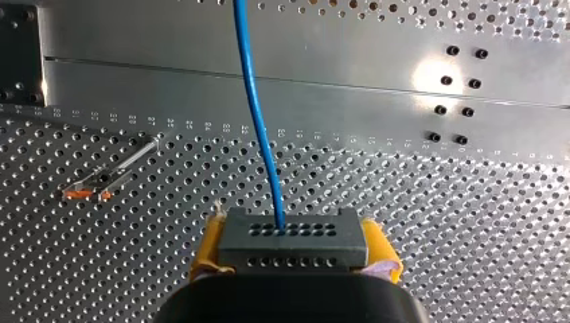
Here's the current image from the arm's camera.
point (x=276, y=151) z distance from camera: 44.7 centimeters
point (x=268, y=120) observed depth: 43.7 centimeters
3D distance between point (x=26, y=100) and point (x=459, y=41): 45.0 centimeters
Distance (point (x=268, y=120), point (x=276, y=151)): 3.5 centimeters
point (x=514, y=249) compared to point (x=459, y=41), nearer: point (x=459, y=41)
